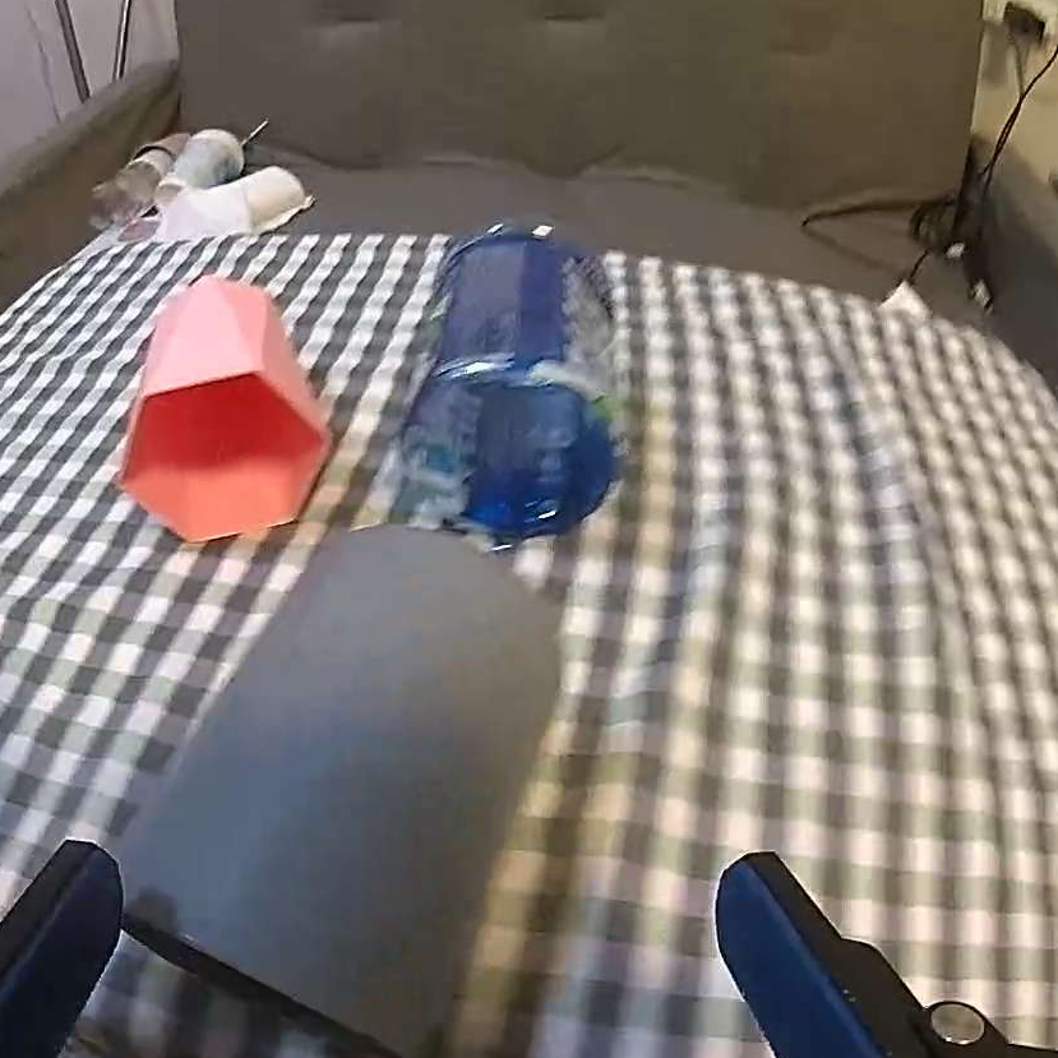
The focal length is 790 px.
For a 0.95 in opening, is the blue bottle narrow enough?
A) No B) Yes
A) No
